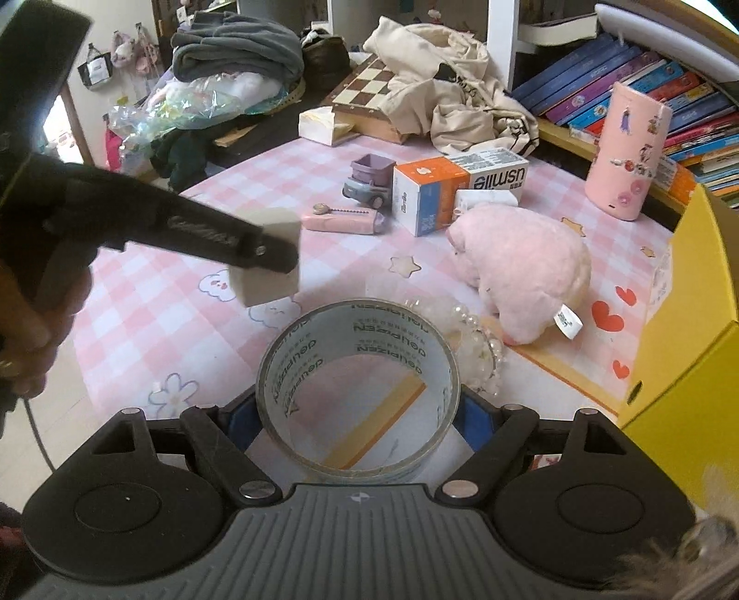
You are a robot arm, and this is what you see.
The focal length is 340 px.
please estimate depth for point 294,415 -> 19.3 cm
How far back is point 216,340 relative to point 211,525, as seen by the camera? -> 18.7 cm
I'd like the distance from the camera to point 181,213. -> 9.9 cm
